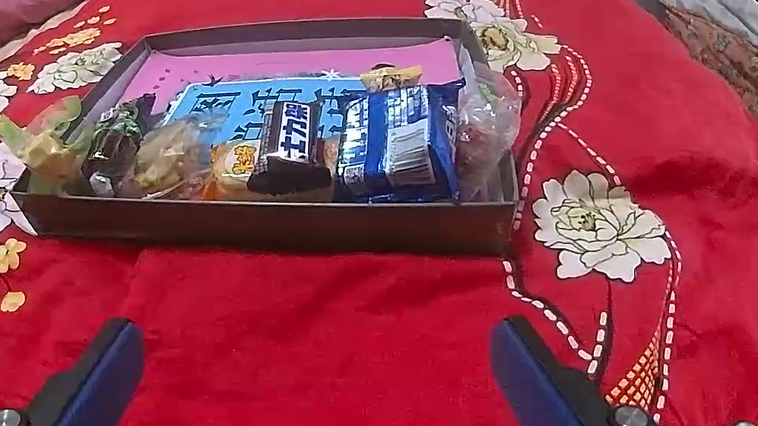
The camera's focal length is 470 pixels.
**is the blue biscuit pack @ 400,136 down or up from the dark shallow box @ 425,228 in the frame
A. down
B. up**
B

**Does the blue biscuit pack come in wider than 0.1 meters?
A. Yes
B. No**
B

